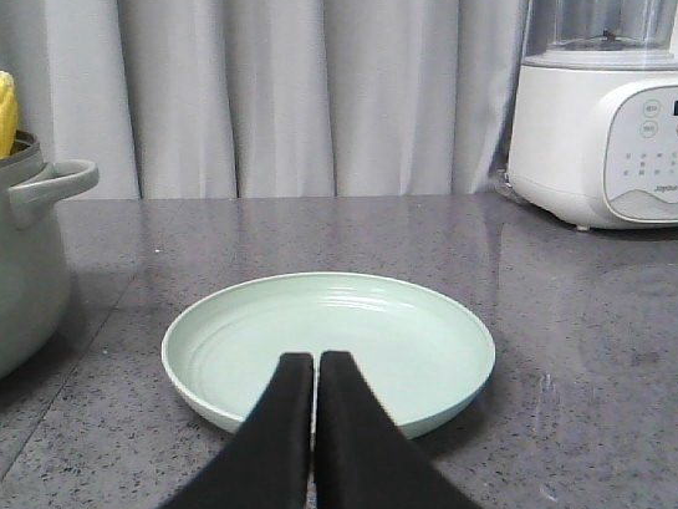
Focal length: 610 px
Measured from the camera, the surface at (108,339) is 43.3 cm away.
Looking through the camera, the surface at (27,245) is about 35.6 cm away.
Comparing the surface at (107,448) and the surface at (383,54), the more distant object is the surface at (383,54).
